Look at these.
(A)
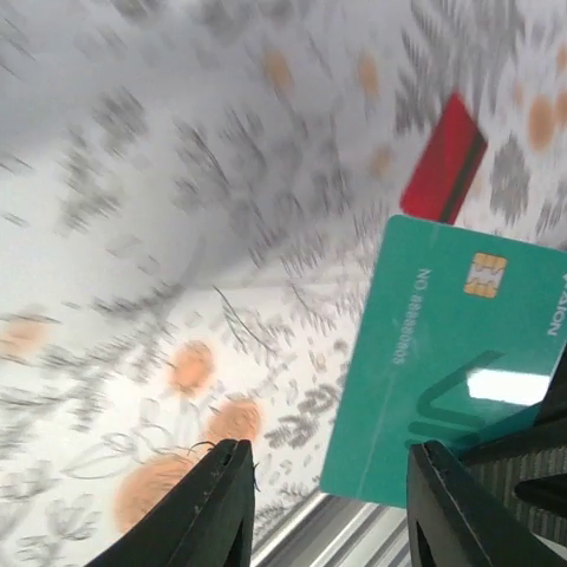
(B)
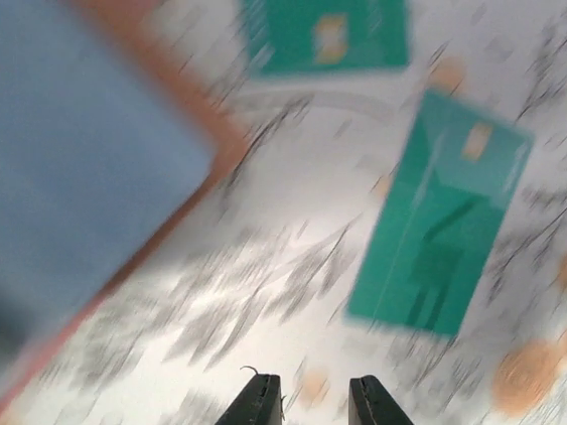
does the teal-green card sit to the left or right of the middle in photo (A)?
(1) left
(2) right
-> 2
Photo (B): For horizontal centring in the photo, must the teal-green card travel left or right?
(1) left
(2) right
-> 1
